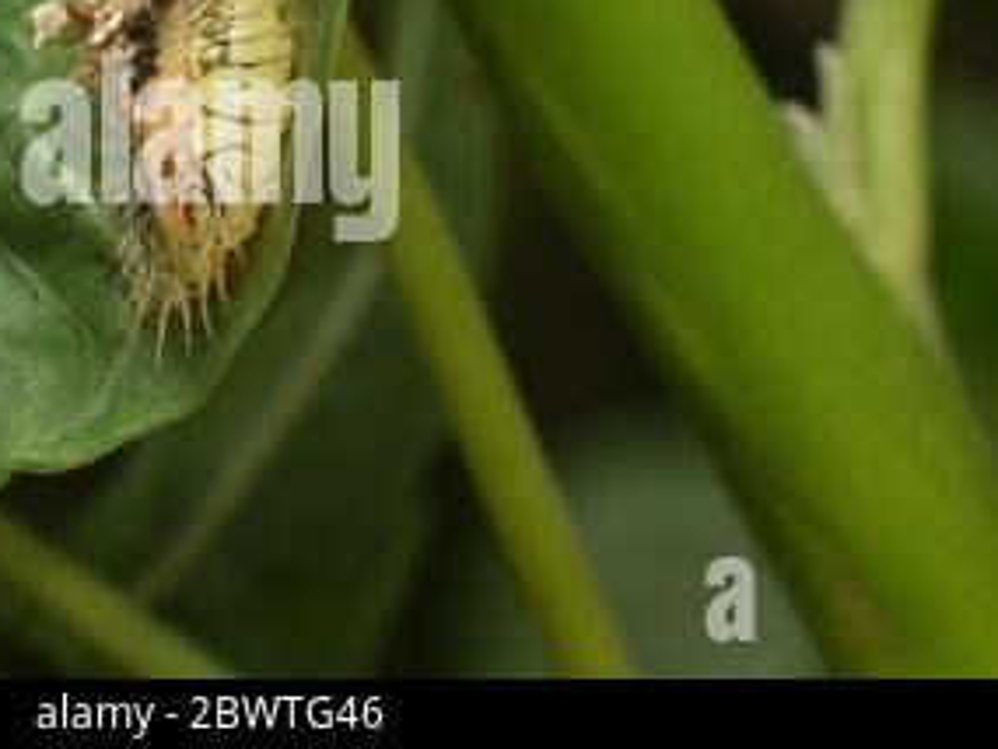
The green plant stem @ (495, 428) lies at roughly 97 mm from the camera.
